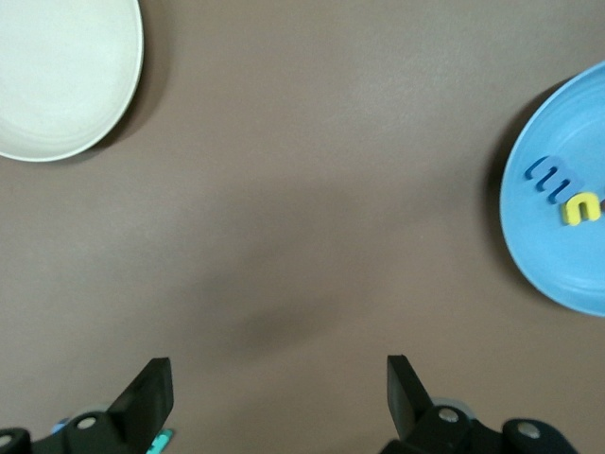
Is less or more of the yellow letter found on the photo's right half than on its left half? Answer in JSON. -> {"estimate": "more"}
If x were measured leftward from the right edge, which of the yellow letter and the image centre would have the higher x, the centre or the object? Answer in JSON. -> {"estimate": "the centre"}
